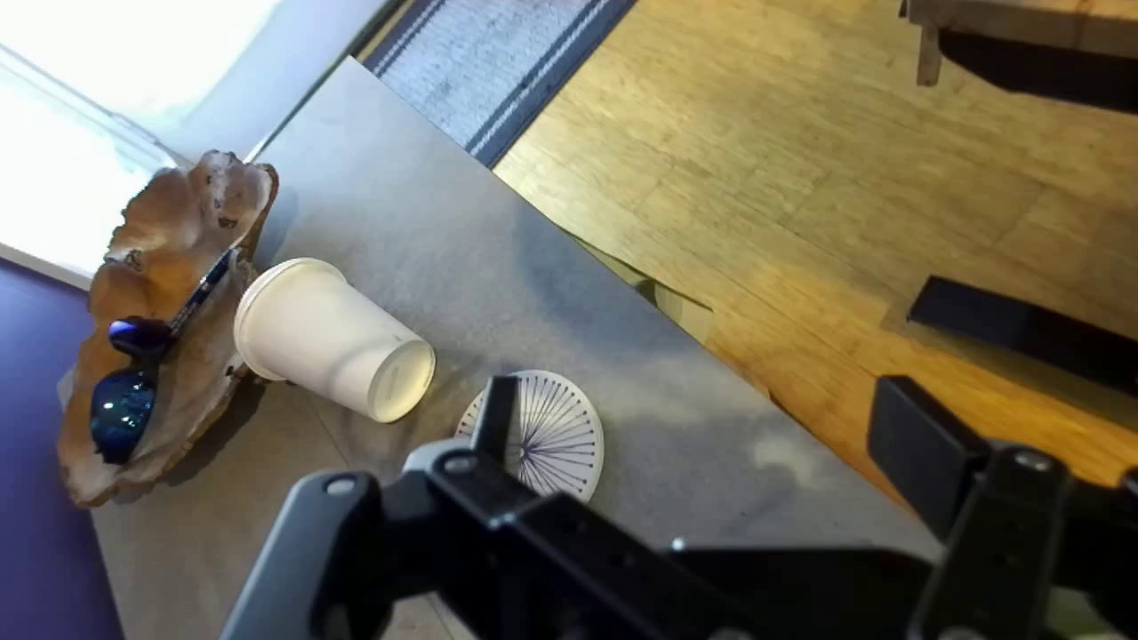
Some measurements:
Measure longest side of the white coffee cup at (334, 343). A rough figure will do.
13cm
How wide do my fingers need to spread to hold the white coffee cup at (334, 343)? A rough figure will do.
7cm
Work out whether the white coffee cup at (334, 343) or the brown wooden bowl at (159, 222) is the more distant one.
the brown wooden bowl
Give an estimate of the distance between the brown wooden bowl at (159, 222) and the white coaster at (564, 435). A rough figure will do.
47cm
